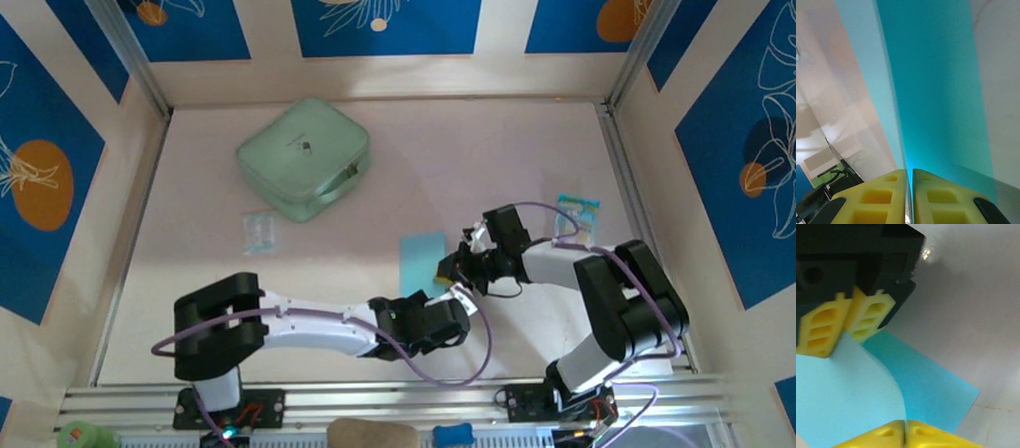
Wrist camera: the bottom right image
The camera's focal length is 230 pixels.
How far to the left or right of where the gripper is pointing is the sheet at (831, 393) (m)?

For the sheet at (831, 393): 0.051 metres left.

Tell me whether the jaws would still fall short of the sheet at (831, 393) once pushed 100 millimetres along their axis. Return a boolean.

False

